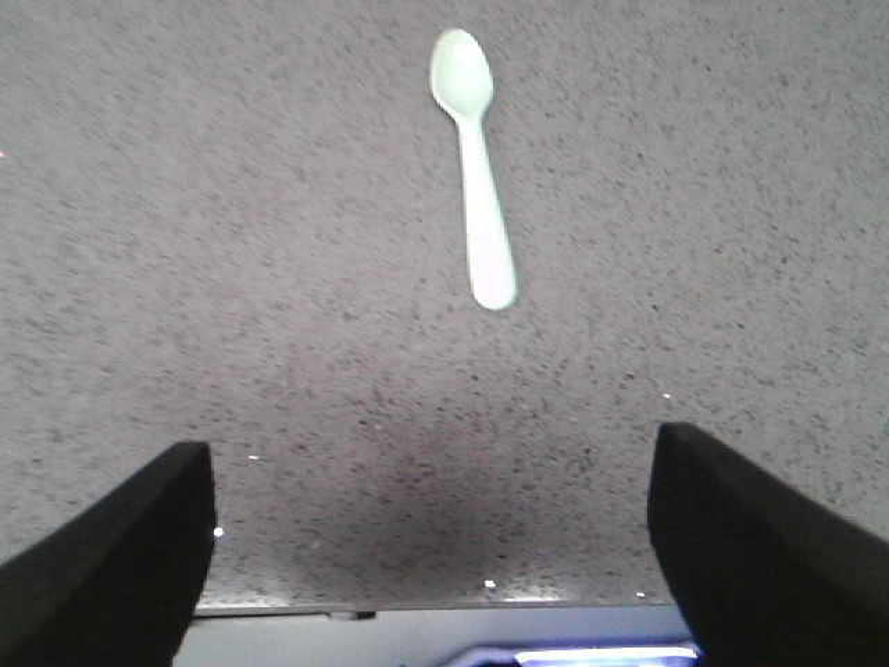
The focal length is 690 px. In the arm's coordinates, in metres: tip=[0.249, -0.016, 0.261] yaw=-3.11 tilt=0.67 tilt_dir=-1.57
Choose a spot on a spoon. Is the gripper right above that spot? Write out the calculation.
Spoon: at (461, 82)
Going straight down, the gripper lands at: (407, 495)
Offset right in the image ≈ 0.026 m
Offset up in the image ≈ 0.210 m
Image right, in the arm's axes = (cos(yaw), sin(yaw)) = (cos(-3.11), sin(-3.11)) = (-1.000, -0.032)
Image up, in the arm's axes = (-sin(yaw), cos(yaw)) = (0.032, -1.000)
Move = offset right × image right + offset up × image up = 0.026 × (-1.000, -0.032) + 0.210 × (0.032, -1.000) = (-0.019, -0.211) m
Goal = tip + move = (0.249, -0.016) + (-0.019, -0.211) = (0.230, -0.227) m
Length of the move = √((-0.019)² + (-0.211)²) = 0.212 m
Lined up (within 0.02 m)? 0.212 ≥ 0.02, so no
